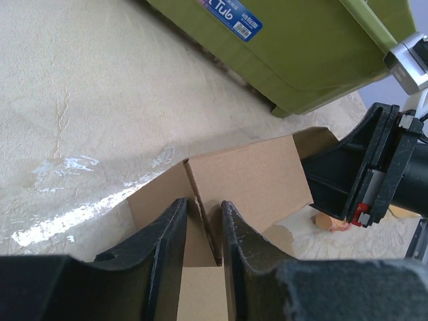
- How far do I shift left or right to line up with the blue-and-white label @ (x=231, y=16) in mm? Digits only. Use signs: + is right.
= 22
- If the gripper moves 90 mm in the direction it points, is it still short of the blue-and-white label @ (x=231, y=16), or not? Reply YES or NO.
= YES
